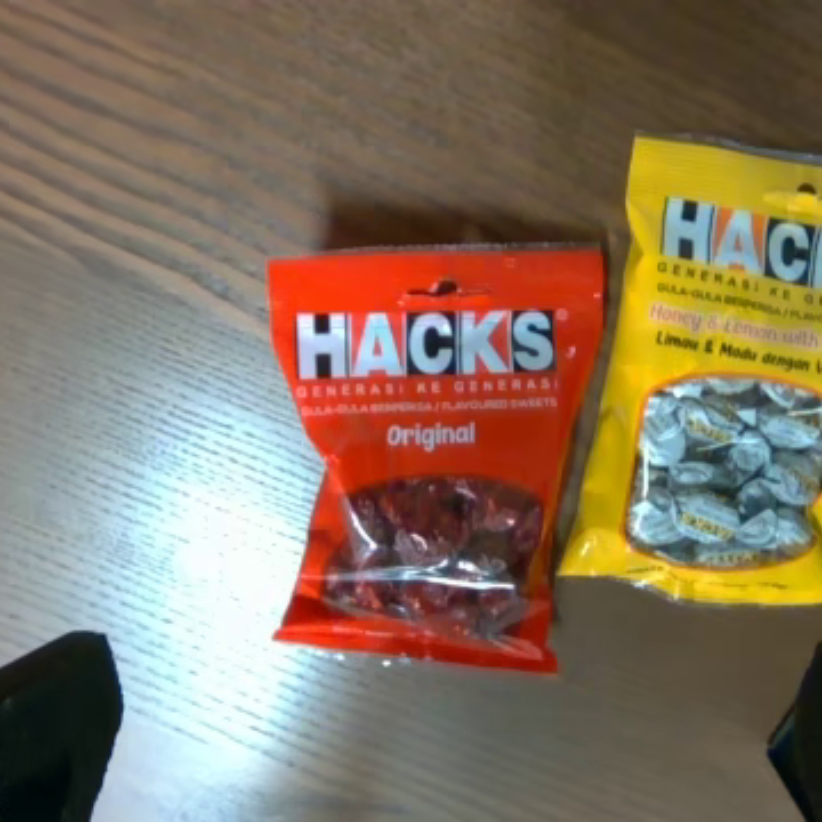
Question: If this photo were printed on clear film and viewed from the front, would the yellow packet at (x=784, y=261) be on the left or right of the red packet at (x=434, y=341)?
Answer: Right

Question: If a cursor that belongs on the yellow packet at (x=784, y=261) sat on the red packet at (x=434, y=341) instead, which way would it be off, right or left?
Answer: Left

